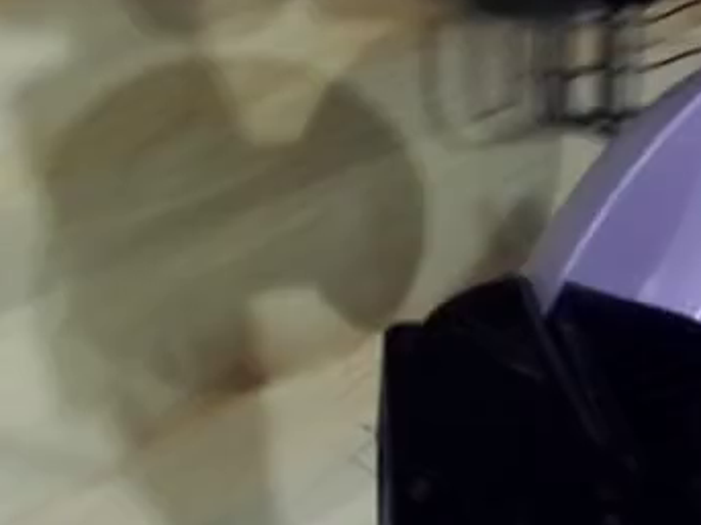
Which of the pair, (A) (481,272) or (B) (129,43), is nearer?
(B) (129,43)

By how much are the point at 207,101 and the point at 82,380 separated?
0.15 meters

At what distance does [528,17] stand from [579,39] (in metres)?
0.12

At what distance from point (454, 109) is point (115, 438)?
256 millimetres

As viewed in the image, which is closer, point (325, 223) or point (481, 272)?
point (325, 223)

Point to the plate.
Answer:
(695, 186)

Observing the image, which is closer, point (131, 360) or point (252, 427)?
point (131, 360)

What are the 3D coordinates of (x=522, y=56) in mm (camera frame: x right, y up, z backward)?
(102, 122, -435)

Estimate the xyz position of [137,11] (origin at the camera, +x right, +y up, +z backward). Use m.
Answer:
(-0.101, 0.120, -0.352)

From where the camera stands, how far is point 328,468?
1.438 feet

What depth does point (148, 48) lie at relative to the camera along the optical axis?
35.7cm

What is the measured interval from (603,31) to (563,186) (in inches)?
3.80

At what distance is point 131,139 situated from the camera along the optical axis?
362mm

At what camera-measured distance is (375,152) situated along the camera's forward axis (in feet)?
1.35

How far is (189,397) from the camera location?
39.7 cm

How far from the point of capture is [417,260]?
43.6 cm

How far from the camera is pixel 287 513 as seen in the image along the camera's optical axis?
434mm

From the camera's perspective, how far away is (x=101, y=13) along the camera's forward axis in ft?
1.14
